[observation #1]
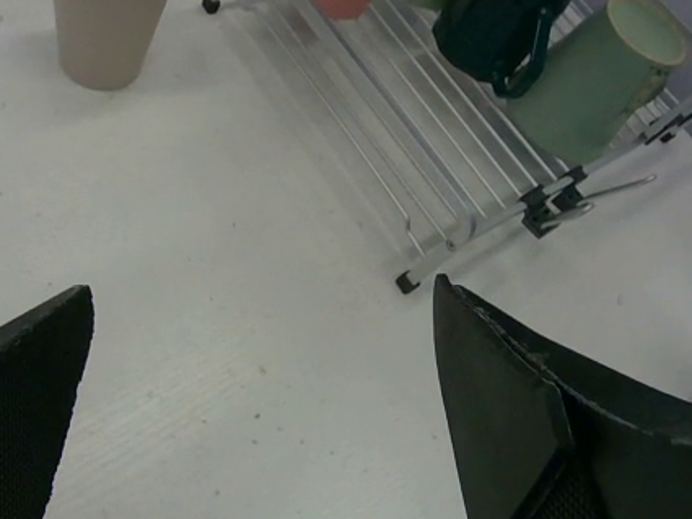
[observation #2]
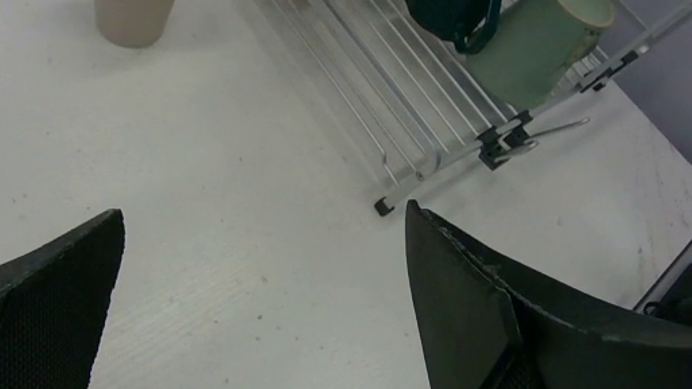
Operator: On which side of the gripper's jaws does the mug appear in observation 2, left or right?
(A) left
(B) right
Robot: (B) right
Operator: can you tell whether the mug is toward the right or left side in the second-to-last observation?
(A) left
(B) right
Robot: (B) right
